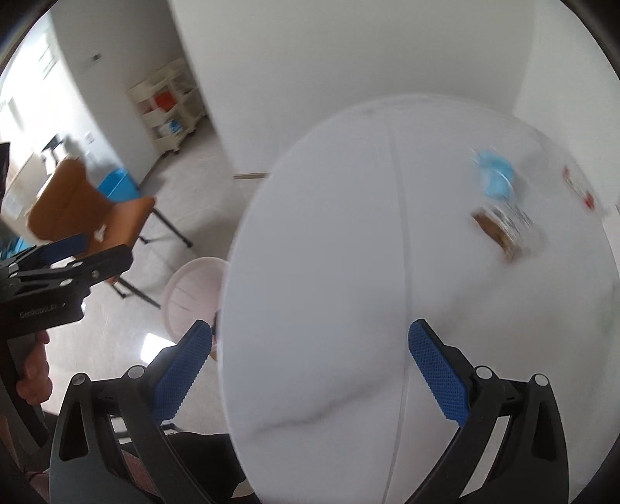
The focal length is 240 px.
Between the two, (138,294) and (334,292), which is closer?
(334,292)

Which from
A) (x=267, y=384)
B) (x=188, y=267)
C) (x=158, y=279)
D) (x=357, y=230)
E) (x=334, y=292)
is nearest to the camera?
(x=267, y=384)

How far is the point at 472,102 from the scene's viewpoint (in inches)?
21.31

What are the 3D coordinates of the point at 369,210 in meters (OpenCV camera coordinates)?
(0.089, -0.067, 0.349)

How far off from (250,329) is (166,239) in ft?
4.726

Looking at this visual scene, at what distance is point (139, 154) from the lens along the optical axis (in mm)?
1652

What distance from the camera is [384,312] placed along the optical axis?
0.271 m

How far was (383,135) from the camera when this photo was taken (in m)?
0.446

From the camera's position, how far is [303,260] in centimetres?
31.8

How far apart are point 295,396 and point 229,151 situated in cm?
149.0

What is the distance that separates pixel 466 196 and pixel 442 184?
50 mm

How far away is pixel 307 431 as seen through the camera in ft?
0.694

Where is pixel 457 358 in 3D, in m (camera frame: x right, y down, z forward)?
(0.056, 0.039, 0.072)

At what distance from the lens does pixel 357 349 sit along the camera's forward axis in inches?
10.01

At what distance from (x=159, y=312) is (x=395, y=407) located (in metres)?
1.327

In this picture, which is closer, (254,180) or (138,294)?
(138,294)

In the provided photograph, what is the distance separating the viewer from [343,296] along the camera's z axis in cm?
28.8

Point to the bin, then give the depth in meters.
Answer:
[197,294], 0.682 meters
